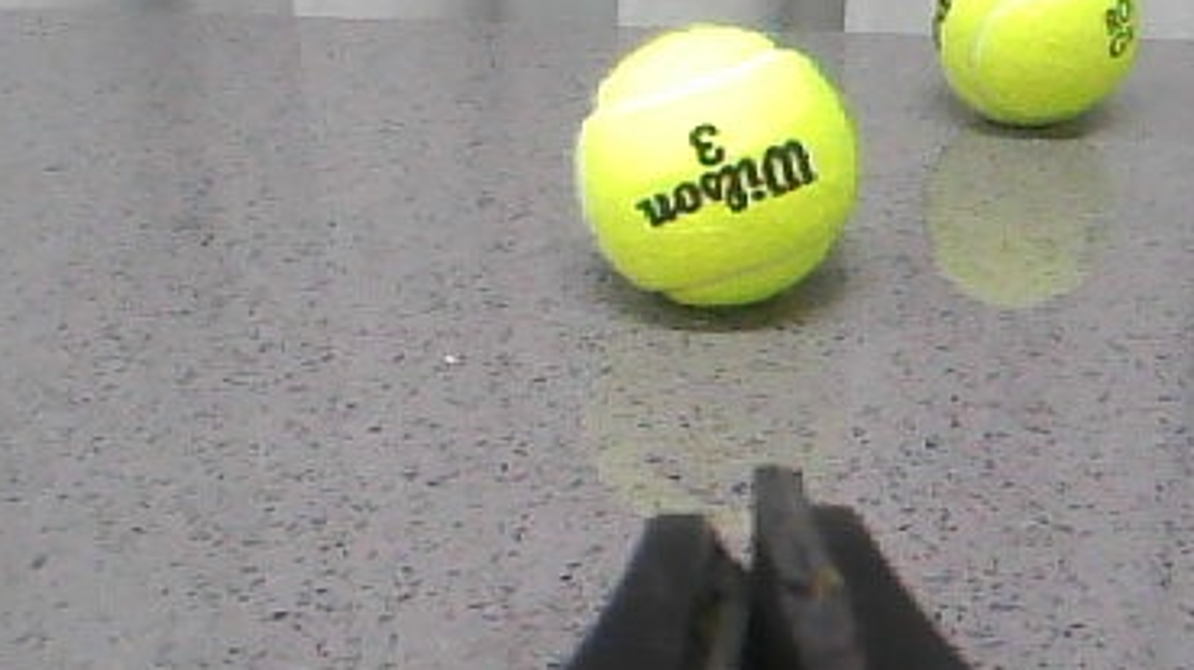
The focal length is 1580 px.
What's the depth of the tennis ball in this frame? Reply in plain English.
Answer: Roughly 36.9 cm from the viewpoint.
Looking at the picture, what's the actual width of the tennis ball? Reply in plain English.
Answer: About 7.0 cm.
